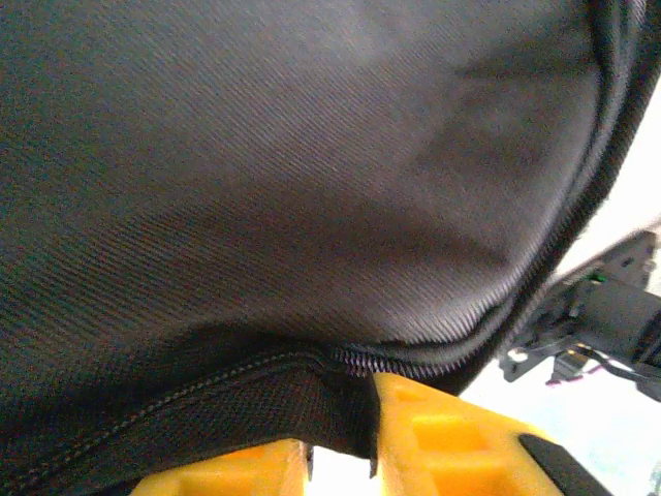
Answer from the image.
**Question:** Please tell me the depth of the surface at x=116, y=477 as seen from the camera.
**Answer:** 5.7 centimetres

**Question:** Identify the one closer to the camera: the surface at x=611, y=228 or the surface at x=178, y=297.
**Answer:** the surface at x=178, y=297

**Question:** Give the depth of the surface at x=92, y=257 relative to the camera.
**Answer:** 8.8 centimetres

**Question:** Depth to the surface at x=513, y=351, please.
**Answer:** 33.8 centimetres

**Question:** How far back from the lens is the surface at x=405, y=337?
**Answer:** 11.1 centimetres

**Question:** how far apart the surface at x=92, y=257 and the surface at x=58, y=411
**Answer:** 3.2 centimetres

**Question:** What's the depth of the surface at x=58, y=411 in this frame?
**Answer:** 8.0 centimetres

